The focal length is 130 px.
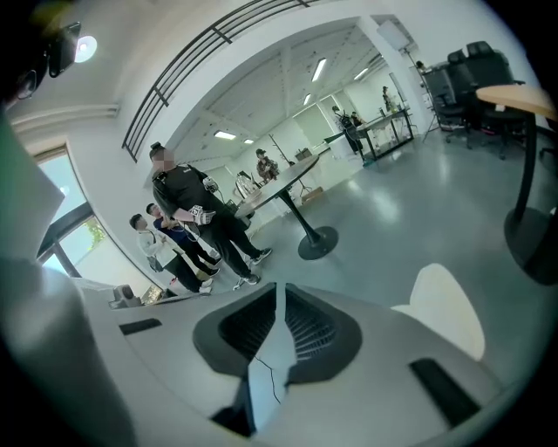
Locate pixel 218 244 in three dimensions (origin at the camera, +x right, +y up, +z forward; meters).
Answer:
(-0.362, -0.105, 0.705)

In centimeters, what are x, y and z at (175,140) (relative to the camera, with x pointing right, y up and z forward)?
(-119.2, 95.3, 108.7)

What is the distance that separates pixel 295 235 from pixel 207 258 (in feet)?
3.64

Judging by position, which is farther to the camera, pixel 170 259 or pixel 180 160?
pixel 180 160

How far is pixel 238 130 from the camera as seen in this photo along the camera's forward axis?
2.15 m

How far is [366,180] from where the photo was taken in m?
0.86

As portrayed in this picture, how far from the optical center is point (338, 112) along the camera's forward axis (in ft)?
5.07

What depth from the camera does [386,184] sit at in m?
0.68

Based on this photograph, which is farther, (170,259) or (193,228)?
(170,259)

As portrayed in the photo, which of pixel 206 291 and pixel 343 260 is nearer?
pixel 343 260

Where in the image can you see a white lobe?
(445, 310)

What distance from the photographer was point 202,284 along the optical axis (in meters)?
1.12

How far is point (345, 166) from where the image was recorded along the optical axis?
1.65 metres

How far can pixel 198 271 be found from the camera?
144.7 centimetres

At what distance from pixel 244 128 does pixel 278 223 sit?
7.467ft

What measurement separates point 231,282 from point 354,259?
0.87 metres

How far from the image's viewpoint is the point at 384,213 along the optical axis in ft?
1.83

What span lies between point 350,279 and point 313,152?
3581 mm
